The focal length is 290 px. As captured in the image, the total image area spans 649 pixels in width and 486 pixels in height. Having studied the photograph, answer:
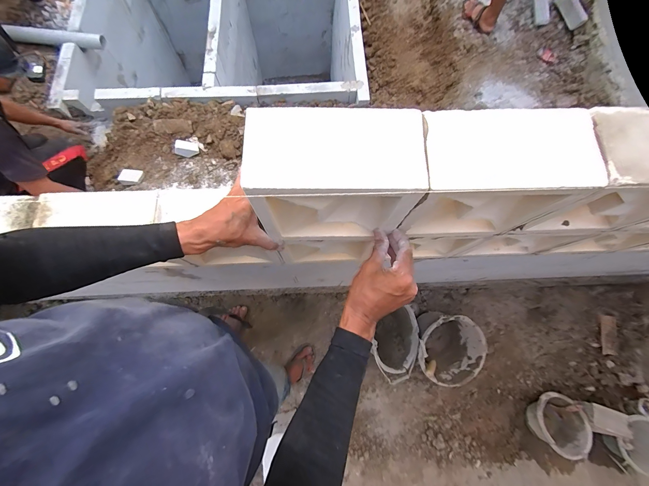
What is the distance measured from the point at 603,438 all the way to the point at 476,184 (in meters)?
1.698

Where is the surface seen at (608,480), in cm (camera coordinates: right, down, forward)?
(125.2, 104.5, 127.2)

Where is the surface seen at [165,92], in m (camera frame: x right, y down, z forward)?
(-0.894, -0.847, 1.628)

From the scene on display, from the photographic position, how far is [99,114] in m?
1.669

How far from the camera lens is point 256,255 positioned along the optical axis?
655mm

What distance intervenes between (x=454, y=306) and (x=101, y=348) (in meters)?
1.341

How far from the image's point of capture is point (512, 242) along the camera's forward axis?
580 mm

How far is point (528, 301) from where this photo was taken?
1.329m

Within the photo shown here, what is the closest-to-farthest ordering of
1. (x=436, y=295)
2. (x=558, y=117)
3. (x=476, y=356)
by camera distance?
(x=558, y=117) → (x=476, y=356) → (x=436, y=295)

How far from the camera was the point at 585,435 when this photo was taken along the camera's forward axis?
1.204m

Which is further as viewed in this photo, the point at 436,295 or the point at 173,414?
the point at 436,295

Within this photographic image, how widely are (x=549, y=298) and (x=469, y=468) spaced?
855mm

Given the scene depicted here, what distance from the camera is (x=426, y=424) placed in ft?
4.449

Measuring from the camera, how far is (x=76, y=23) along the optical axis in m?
1.620

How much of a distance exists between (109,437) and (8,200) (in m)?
0.521

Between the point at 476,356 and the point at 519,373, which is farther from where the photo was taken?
the point at 519,373

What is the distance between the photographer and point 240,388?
1.287ft

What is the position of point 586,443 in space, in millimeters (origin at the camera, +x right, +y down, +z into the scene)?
(1068, 821, 1180)

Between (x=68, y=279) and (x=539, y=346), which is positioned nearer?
(x=68, y=279)

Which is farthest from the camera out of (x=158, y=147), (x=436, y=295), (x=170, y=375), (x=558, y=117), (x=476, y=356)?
(x=158, y=147)

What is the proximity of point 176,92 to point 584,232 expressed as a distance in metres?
1.902

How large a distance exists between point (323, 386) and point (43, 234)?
397mm

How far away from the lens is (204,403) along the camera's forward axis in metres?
0.304
